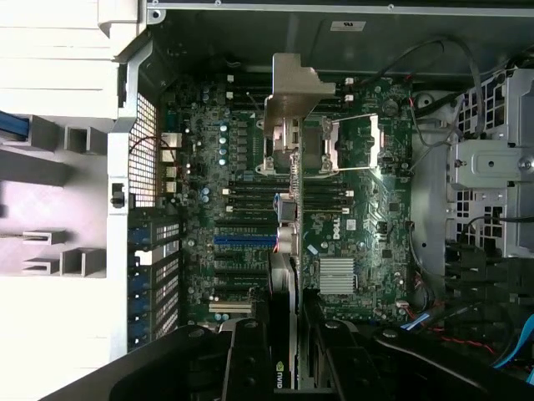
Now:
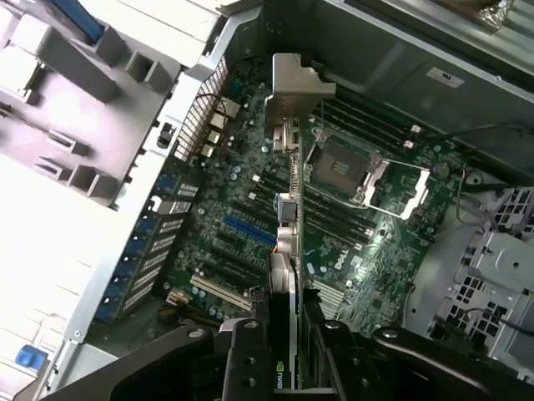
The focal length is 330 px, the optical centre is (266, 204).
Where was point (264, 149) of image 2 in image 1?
[221, 162]
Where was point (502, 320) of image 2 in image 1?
[502, 218]
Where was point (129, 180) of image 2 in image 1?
hidden
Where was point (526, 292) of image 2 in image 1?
[511, 184]
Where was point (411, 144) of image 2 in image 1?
[352, 97]
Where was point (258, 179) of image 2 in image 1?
[228, 191]
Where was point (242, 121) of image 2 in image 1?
[190, 146]
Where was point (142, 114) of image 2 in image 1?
[99, 180]
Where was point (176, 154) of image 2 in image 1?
[140, 204]
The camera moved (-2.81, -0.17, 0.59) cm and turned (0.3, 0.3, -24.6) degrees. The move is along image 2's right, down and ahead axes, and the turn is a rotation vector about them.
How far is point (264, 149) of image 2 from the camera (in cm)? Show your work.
Same point in image 1: (221, 162)
Lens distortion: small
Without the rotation = (221, 162) rotated by (-0.3, -0.3, 24.6) degrees = (241, 148)
Disparity in x = 241 - 264 = -23 px
Pixels from centre = 241 - 266 = -25 px
Depth = (focal length · move right - pixels from centre · move ahead) / disparity = (330 · (-2.81) - (-25) · 0.59) / (-23) = (-927.3 - (-14.75)) / (-23) = -912.55 / (-23) = 39.7 cm
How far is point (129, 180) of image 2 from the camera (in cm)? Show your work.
Same point in image 1: hidden, so can't triangulate
Estimated depth ≈ 42.6 cm
